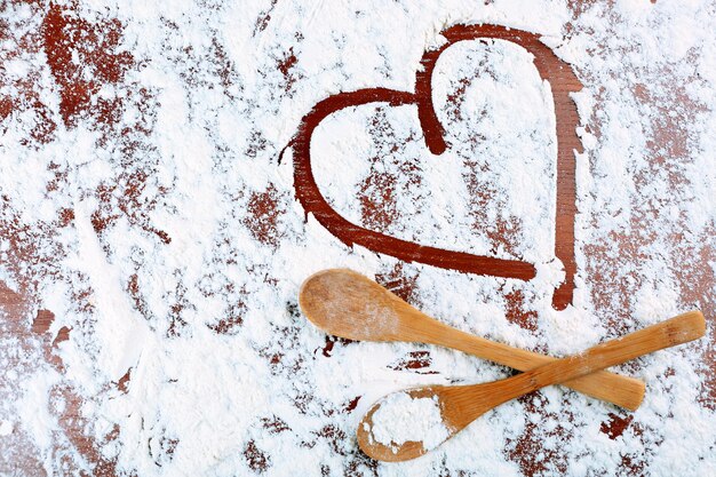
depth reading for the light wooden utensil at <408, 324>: 50.8 cm
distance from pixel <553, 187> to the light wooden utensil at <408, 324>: 12.9 cm
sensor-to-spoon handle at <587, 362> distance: 50.8 cm
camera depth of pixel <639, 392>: 50.6 cm
